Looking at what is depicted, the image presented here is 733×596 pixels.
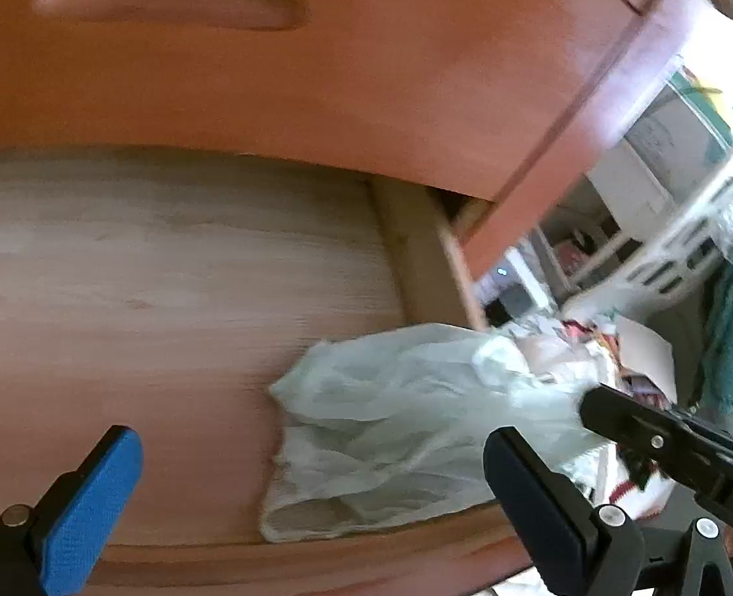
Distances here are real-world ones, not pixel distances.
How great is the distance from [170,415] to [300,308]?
0.351 ft

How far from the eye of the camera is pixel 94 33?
0.322ft

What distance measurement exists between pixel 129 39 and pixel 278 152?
84 mm

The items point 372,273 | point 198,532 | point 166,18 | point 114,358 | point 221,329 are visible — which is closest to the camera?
point 166,18

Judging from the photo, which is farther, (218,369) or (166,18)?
(218,369)

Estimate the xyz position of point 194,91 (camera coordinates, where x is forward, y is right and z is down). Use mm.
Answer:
(135, -65, -83)

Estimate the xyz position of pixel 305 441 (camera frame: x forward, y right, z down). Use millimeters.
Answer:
(202, -31, 75)

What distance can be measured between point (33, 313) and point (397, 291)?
0.248 meters

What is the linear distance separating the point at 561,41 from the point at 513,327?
0.505 meters

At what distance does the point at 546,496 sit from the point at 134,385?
0.649 ft

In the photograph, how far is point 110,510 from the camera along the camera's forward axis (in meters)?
0.074

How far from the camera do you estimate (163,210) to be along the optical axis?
0.819 feet

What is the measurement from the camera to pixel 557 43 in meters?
0.144

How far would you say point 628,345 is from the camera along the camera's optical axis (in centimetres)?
67.4

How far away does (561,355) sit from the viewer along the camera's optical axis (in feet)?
1.454

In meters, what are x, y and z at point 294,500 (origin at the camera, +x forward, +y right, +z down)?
(0.186, -0.035, 0.103)

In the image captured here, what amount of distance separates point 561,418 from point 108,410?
0.220m

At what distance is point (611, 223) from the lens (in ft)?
3.056

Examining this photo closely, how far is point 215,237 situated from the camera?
258 mm

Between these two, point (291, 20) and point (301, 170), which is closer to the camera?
point (291, 20)

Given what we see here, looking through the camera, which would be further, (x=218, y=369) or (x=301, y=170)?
(x=301, y=170)

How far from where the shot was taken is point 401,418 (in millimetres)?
183

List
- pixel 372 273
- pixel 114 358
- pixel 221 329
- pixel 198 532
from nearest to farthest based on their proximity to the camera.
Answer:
pixel 198 532 < pixel 114 358 < pixel 221 329 < pixel 372 273
